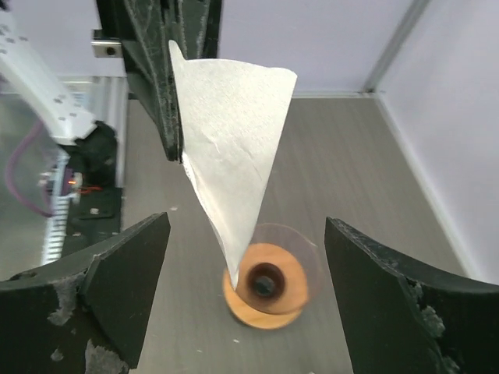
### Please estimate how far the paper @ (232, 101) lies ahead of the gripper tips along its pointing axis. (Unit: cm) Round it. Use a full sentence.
The gripper's remaining advance to be level with the paper @ (232, 101) is 2 cm.

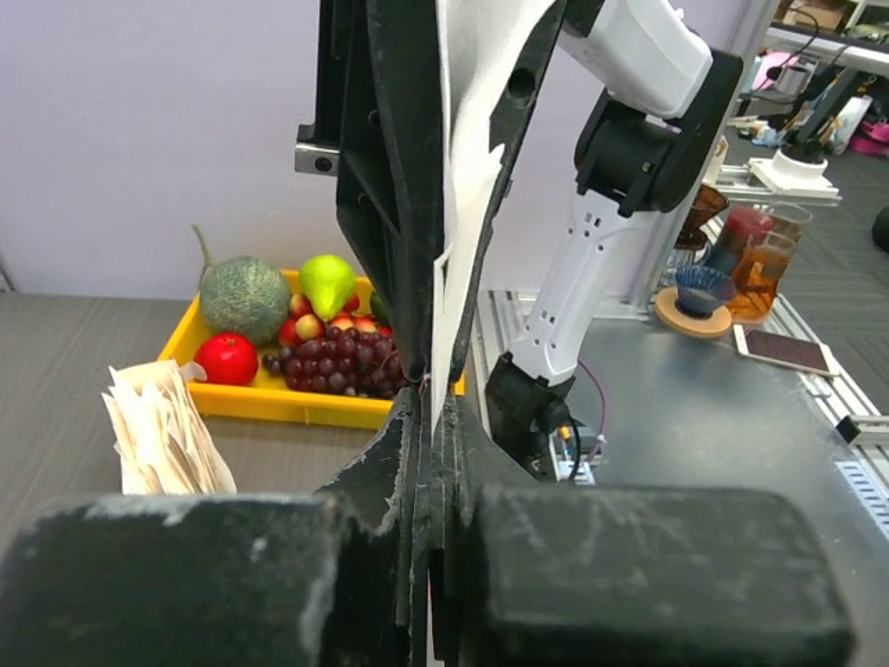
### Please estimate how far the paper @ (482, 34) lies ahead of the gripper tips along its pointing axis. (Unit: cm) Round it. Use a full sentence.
The gripper's remaining advance to be level with the paper @ (482, 34) is 4 cm.

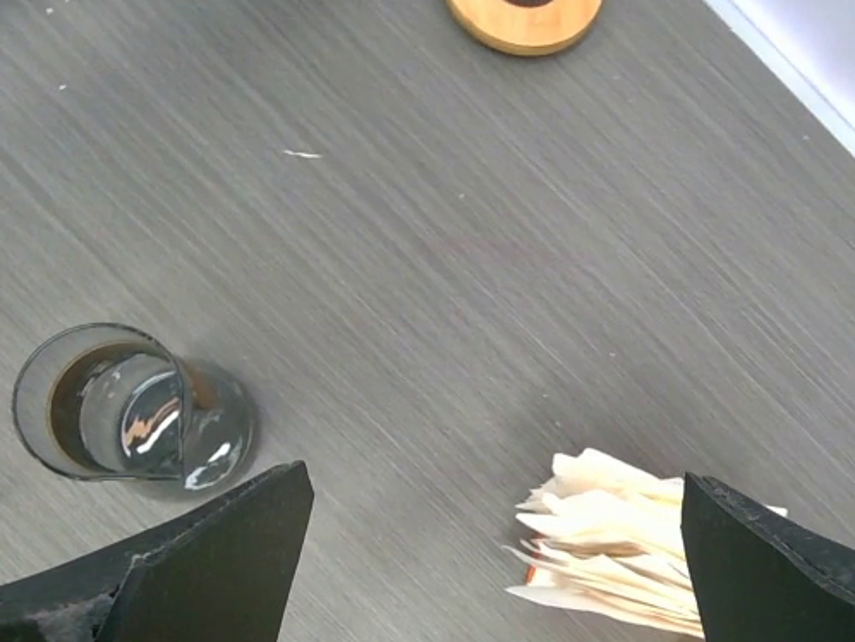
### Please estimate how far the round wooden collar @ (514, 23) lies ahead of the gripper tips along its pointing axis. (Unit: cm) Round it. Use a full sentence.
The gripper's remaining advance to be level with the round wooden collar @ (514, 23) is 43 cm.

